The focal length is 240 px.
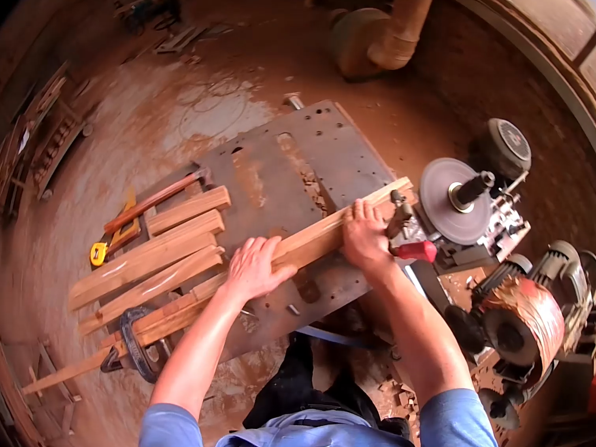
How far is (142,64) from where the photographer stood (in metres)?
1.716

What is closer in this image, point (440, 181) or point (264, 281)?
point (264, 281)

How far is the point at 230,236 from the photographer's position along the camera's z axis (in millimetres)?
549

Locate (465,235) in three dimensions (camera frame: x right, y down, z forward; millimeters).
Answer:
(430, 29, 518)

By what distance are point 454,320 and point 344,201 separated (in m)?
0.470

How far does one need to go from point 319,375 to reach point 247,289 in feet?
3.158

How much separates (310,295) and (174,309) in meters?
0.302

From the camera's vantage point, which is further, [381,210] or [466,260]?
[466,260]

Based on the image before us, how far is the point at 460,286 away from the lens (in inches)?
30.78

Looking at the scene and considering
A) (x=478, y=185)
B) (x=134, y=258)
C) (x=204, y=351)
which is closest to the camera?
(x=204, y=351)

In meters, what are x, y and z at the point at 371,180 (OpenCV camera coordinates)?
(0.180, -0.107, 0.577)

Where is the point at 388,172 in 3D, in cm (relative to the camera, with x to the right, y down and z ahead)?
(23.4, -13.4, 59.1)

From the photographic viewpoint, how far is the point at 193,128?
156.7cm

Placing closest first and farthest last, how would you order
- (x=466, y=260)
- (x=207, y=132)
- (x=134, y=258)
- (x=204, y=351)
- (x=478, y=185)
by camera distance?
(x=204, y=351) → (x=478, y=185) → (x=134, y=258) → (x=466, y=260) → (x=207, y=132)

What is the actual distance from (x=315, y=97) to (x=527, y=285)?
1.741m

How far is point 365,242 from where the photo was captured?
0.416 meters

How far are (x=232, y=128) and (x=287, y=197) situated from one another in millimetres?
1230

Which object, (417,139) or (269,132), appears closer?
(269,132)

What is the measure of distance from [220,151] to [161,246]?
0.945 feet

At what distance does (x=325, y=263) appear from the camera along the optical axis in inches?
20.53

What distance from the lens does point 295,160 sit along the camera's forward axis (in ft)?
1.952

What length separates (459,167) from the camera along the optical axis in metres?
0.541

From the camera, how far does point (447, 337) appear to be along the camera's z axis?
0.859 feet
